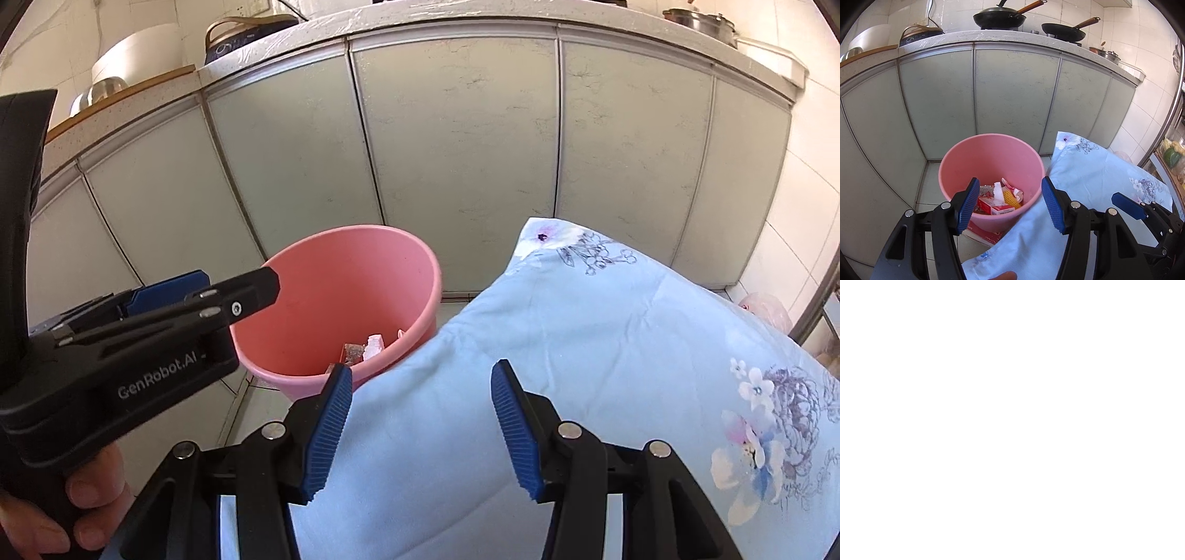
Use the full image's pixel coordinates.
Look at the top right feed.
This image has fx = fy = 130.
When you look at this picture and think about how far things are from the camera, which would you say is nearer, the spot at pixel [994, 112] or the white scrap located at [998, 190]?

The white scrap located at [998, 190] is the nearer one.

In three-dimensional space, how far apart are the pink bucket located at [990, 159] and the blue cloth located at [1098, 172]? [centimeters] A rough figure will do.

I'd say 30 cm.

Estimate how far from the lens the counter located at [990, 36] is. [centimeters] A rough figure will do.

It's roughly 39 cm from the lens.

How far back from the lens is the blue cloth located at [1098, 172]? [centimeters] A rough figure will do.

It's roughly 29 cm from the lens.

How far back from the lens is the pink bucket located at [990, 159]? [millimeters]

About 383 mm from the camera.

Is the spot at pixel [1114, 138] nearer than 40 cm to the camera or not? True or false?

false

